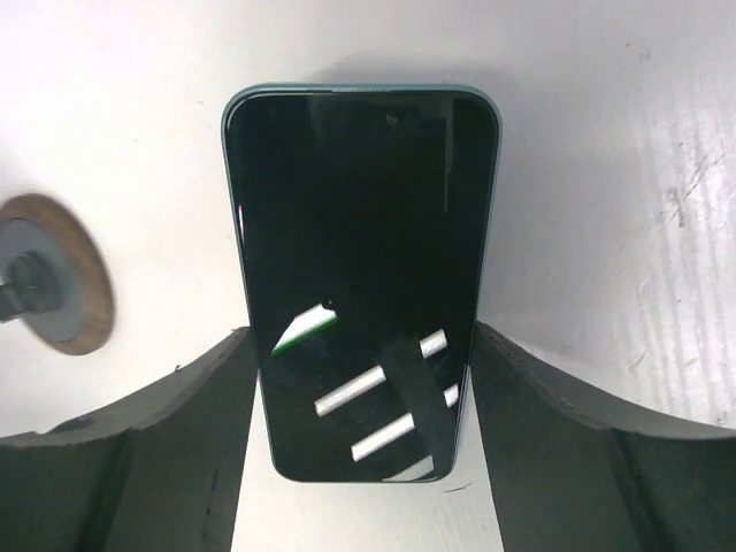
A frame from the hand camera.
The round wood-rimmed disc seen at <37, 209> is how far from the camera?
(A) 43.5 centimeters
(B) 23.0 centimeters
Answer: B
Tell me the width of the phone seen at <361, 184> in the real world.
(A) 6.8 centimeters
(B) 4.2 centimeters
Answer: A
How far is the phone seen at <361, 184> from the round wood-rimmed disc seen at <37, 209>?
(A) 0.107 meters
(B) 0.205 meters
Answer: B
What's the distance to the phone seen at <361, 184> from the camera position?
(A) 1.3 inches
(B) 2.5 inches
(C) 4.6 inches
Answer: C
